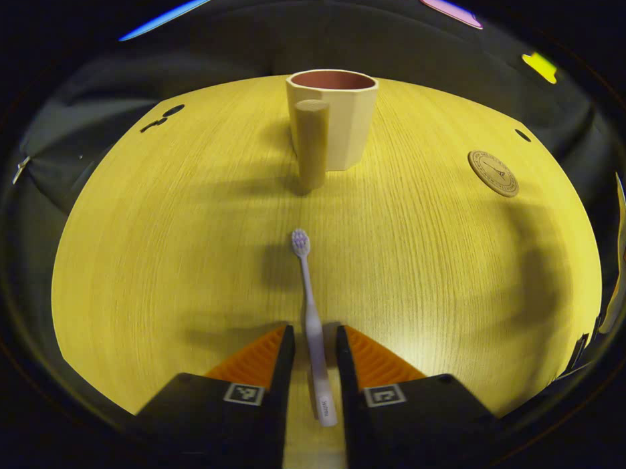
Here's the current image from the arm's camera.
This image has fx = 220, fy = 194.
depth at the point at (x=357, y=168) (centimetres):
20.2
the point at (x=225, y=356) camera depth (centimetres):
12.4
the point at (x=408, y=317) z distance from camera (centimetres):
13.6
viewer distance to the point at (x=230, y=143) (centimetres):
22.6
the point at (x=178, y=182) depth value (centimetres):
19.9
